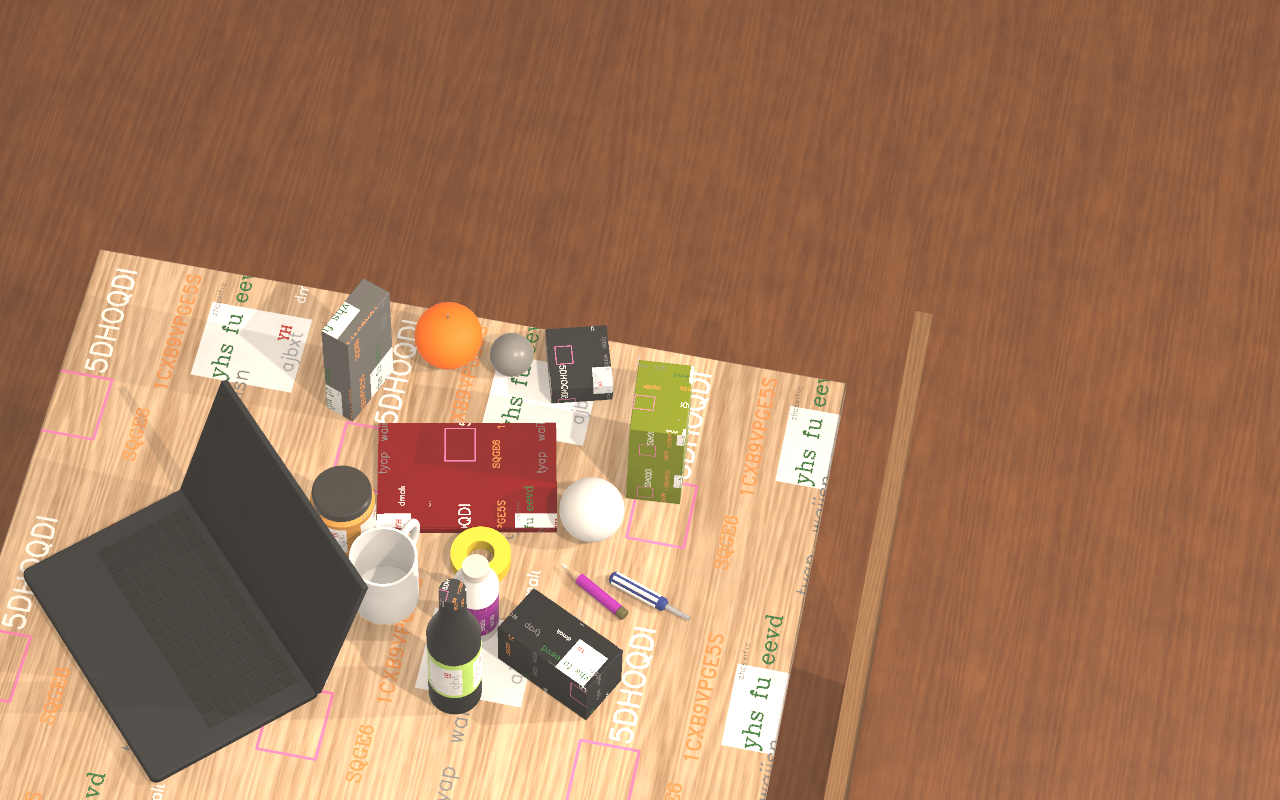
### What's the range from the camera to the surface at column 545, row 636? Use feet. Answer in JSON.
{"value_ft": 13.9}

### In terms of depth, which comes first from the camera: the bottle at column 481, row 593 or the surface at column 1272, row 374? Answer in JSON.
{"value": "bottle at column 481, row 593"}

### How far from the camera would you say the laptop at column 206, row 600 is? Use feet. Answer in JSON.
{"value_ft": 14.1}

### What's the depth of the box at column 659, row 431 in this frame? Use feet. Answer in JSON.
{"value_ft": 14.0}

